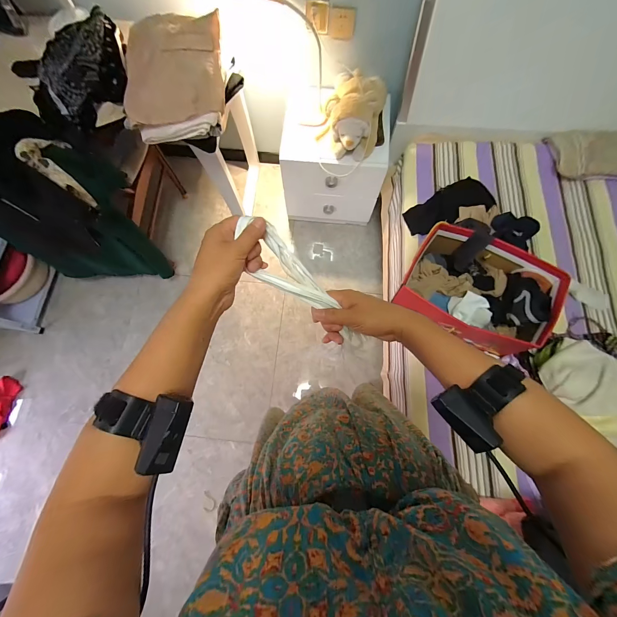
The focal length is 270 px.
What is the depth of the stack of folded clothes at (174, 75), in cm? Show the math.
Edges: (174, 13), (174, 141)
Real size ≈ 37.4 cm
Size in pixels = 141 - 13 = 128 px
Distance from the camera = focal length * real size / size in pixels = 270 * 37.4 / 128 = 78.9 cm
